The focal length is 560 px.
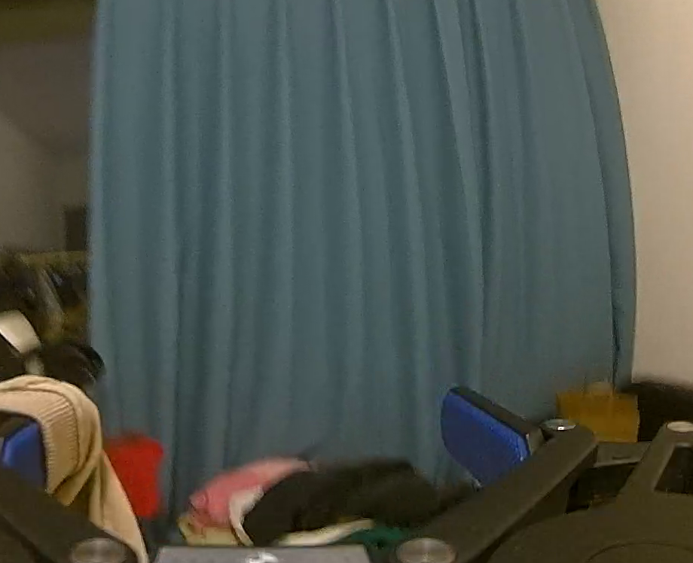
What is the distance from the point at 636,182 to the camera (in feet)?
5.584

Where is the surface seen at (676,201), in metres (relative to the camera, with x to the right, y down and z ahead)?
(1.060, -0.241, 1.546)

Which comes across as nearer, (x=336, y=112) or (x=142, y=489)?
(x=142, y=489)

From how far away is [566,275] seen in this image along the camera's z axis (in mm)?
1676

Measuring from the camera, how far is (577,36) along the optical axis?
169.5 centimetres

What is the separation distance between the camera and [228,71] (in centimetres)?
150.2

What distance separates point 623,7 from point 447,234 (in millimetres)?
1066

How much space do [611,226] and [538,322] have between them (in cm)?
42.0

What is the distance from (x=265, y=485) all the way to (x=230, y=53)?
3.922ft

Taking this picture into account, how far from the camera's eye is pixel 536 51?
165.3 centimetres

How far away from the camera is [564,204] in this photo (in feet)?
5.467

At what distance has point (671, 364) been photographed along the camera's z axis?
5.265 feet

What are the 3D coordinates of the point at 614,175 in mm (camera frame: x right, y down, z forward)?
(911, -342, 1707)

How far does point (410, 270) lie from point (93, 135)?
0.981m

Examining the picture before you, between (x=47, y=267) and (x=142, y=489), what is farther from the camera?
(x=47, y=267)

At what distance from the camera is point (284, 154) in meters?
1.523

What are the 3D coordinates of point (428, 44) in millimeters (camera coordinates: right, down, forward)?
(271, -724, 1603)

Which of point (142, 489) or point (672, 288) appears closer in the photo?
point (142, 489)

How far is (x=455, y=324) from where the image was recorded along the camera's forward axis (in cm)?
161.7

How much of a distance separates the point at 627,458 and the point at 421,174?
5.116ft

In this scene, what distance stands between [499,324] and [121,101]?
1291 mm
